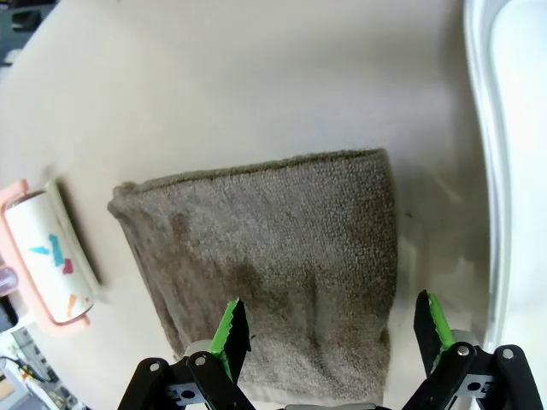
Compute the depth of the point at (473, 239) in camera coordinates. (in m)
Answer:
0.118 meters
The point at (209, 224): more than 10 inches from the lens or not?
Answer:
No
